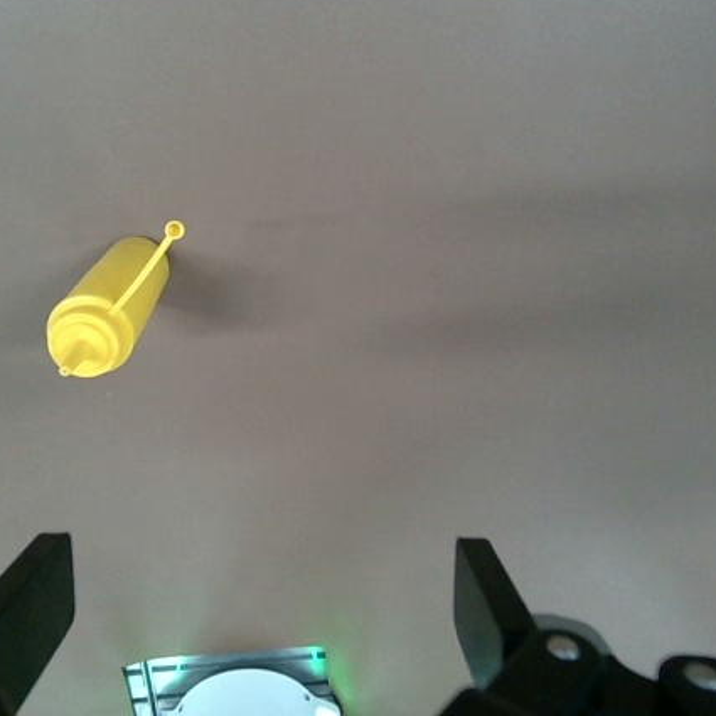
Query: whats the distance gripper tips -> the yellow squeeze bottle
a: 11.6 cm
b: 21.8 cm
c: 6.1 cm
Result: b: 21.8 cm
